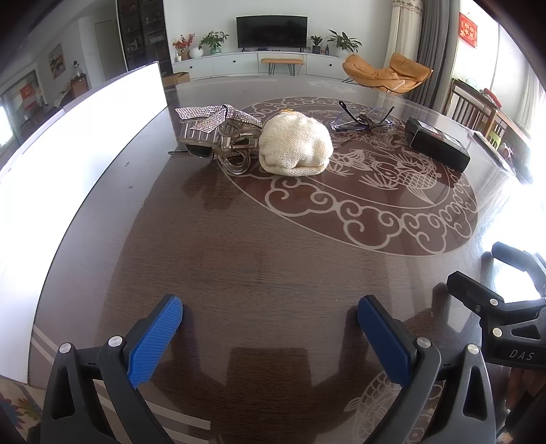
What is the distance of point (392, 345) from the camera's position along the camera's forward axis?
0.222 feet

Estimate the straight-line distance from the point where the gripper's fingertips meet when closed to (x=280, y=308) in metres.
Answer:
0.02

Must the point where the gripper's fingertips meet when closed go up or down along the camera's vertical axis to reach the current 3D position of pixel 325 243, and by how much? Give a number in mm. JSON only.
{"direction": "up", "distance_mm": 30}

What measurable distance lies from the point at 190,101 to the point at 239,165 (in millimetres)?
270

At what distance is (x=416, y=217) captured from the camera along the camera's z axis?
15.6cm

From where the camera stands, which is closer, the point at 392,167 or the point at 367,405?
the point at 367,405

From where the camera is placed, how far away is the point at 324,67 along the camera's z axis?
1.96 meters

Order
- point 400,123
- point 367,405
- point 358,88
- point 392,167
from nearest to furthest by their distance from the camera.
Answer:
point 367,405
point 392,167
point 400,123
point 358,88

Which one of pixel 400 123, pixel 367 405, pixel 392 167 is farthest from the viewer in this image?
pixel 400 123

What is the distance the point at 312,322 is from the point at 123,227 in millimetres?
166

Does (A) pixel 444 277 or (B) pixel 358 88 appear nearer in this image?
(A) pixel 444 277

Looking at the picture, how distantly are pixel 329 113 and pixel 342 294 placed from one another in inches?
11.01

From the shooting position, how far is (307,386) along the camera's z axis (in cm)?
9.0

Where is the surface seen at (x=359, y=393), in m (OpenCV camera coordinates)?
(0.051, 0.087, 0.084)

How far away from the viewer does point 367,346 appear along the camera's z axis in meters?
0.10

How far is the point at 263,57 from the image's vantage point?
1.95 metres

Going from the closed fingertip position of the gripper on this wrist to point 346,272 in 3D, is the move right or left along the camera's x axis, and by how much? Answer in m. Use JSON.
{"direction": "right", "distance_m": 0.051}

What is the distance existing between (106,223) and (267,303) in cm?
16.3

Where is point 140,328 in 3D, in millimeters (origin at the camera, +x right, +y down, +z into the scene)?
(-56, 40, 75)

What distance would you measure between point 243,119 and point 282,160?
2.28 inches

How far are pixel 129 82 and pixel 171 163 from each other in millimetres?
181

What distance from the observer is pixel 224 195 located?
0.17 metres

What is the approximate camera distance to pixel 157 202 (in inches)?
6.62

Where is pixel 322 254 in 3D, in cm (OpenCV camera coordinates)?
(3.7, 1.2, 13.7)

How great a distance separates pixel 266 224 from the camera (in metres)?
0.15

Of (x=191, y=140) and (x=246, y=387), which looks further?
(x=191, y=140)

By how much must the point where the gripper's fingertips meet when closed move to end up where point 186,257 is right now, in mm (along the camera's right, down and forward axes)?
(-55, -21, 6)
